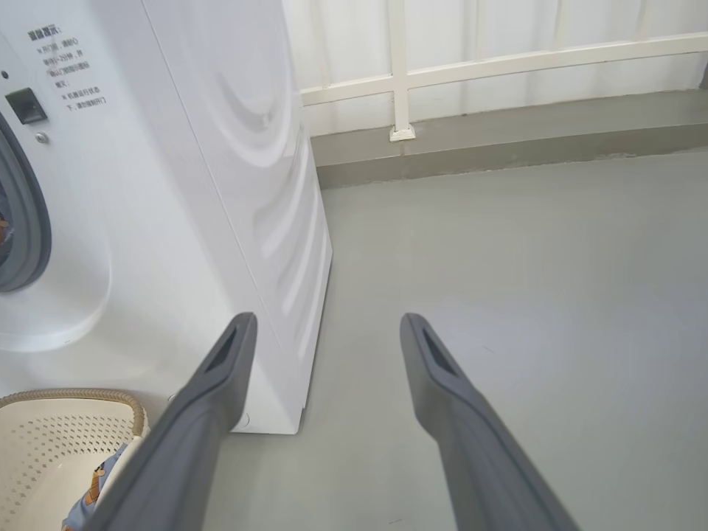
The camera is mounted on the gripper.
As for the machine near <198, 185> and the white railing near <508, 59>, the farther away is the white railing.
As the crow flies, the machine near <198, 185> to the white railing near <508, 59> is 38.0 inches.
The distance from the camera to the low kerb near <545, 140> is 37.4 inches.
